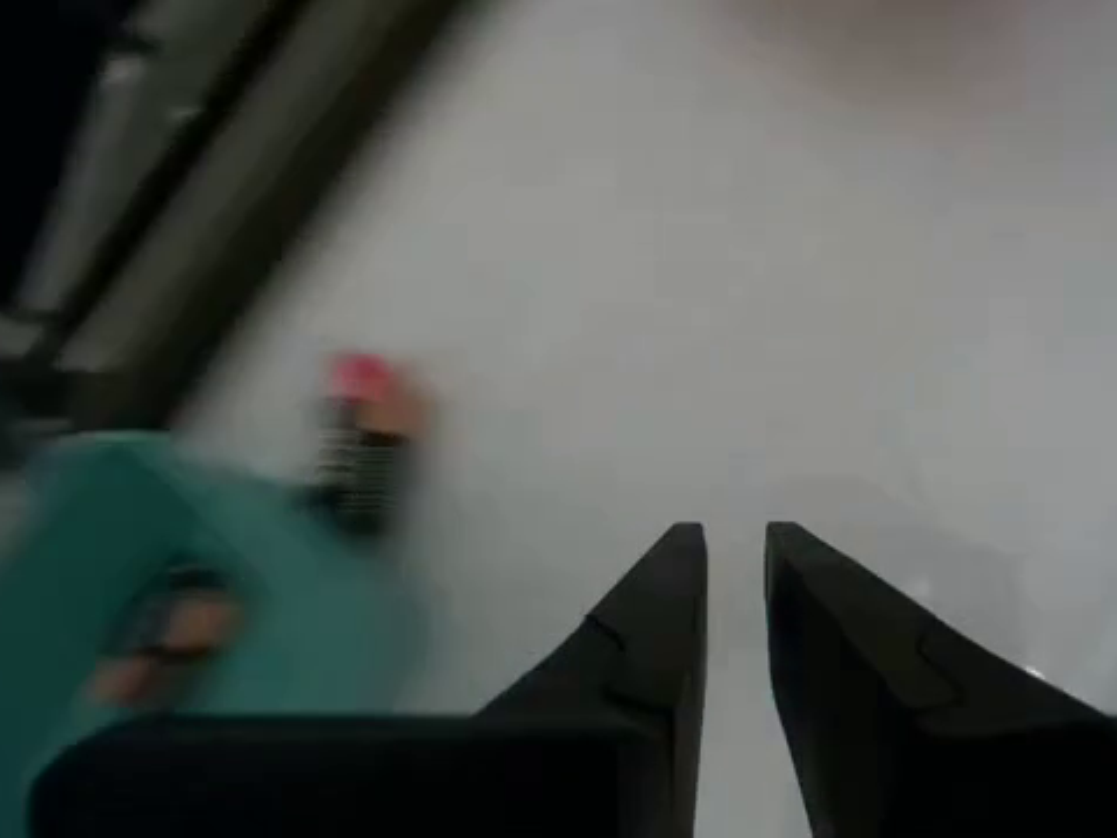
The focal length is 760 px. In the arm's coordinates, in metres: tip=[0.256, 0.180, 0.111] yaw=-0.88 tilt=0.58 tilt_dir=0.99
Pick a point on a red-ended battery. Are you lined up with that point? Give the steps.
Red-ended battery: at (364, 431)
Spot straight below the gripper: (770, 568)
Offset right in the image ~ -0.121 m
Offset up in the image ~ 0.042 m
Image right, in the arm's axes = (cos(yaw), sin(yaw)) = (cos(-0.88), sin(-0.88)) = (0.637, -0.771)
Image up, in the arm's axes = (-sin(yaw), cos(yaw)) = (0.771, 0.637)
Move = offset right * image right + offset up * image up = -0.121 * (0.637, -0.771) + 0.042 * (0.771, 0.637) = (-0.045, 0.120) m
Target = tip + move = (0.256, 0.180) + (-0.045, 0.120) = (0.211, 0.300) m
Distance to move = sqrt((-0.045)**2 + 0.120**2) = 0.128 m
Lined up (within 0.02 m)? 0.128 >= 0.02, so no
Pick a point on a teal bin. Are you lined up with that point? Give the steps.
Teal bin: at (122, 608)
Spot straight below the gripper: (770, 568)
Offset right in the image ~ -0.206 m
Offset up in the image ~ -0.011 m
Image right, in the arm's axes = (cos(yaw), sin(yaw)) = (cos(-0.88), sin(-0.88)) = (0.637, -0.771)
Image up, in the arm's axes = (-sin(yaw), cos(yaw)) = (0.771, 0.637)
Move = offset right * image right + offset up * image up = -0.206 * (0.637, -0.771) + (-0.011) * (0.771, 0.637) = (-0.140, 0.152) m
Target = tip + move = (0.256, 0.180) + (-0.140, 0.152) = (0.116, 0.332) m
Distance to move = sqrt((-0.140)**2 + 0.152**2) = 0.207 m
Lined up (within 0.02 m)? 0.207 >= 0.02, so no
